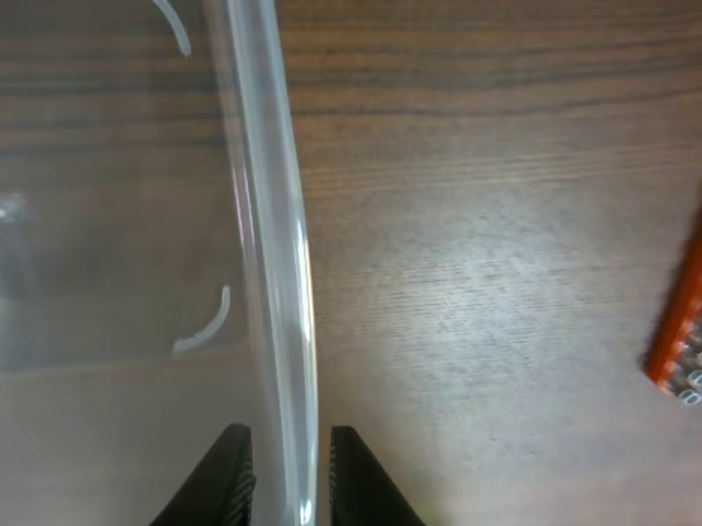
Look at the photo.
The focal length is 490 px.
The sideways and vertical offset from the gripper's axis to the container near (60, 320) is 97 mm to the left and 36 mm down.
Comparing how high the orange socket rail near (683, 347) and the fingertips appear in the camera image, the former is higher.
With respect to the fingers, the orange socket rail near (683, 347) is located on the right.
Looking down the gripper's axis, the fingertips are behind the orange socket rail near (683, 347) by 126 mm.
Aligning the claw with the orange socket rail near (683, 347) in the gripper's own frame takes 191 mm to the right and 60 mm down.
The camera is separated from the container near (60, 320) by 209 mm.
